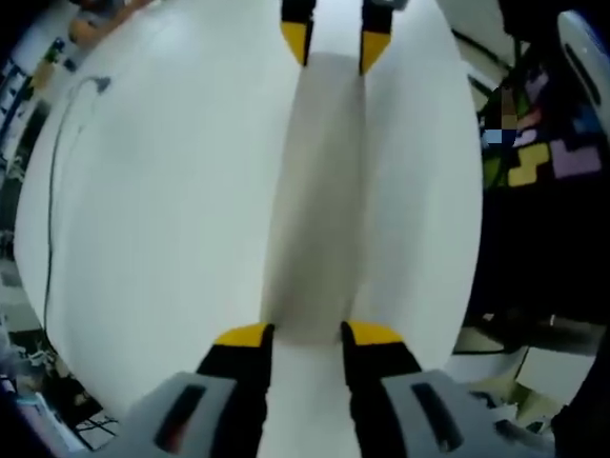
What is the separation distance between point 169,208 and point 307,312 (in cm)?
14.7

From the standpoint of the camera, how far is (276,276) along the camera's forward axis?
12.0cm

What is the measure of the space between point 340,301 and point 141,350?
8.19 inches

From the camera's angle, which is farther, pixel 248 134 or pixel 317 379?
pixel 248 134

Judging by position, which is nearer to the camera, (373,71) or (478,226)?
(478,226)

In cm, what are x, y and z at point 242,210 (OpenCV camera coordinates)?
(-4.8, -1.5, 16.5)

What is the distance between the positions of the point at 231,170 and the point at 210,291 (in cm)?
9.9

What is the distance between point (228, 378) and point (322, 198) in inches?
4.24

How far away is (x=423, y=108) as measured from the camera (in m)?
0.171

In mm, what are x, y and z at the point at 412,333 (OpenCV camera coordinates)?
(85, 83, 145)

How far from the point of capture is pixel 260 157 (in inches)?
6.71

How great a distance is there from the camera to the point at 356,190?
13.7 centimetres

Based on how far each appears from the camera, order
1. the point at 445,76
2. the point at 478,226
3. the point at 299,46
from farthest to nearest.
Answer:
the point at 445,76
the point at 478,226
the point at 299,46

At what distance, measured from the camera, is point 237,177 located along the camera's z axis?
169mm

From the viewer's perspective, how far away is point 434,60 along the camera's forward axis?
0.182 m

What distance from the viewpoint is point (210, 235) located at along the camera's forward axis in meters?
0.164

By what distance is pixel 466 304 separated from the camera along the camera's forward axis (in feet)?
0.474
